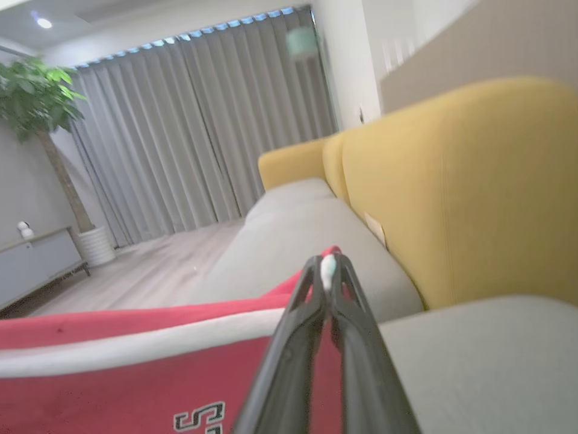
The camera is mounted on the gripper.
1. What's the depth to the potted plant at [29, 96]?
The estimated depth of the potted plant at [29, 96] from the camera is 2.74 meters.
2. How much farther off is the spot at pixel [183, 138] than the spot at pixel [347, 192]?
Depth-wise, the spot at pixel [183, 138] exceeds the spot at pixel [347, 192] by 2.08 meters.
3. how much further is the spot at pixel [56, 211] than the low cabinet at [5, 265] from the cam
In this image, the spot at pixel [56, 211] is behind the low cabinet at [5, 265] by roughly 1.04 meters.
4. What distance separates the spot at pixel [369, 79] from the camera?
In camera coordinates, the spot at pixel [369, 79] has a depth of 1.76 meters.
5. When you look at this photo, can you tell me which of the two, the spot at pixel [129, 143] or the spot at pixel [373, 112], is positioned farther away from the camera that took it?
Comparing how far the spot at pixel [129, 143] and the spot at pixel [373, 112] are from the camera, the farther is the spot at pixel [129, 143].
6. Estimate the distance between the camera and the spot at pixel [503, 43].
The spot at pixel [503, 43] sits 0.65 meters from the camera.
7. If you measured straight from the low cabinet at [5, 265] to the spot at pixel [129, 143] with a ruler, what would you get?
As the crow flies, the low cabinet at [5, 265] to the spot at pixel [129, 143] is 1.94 meters.
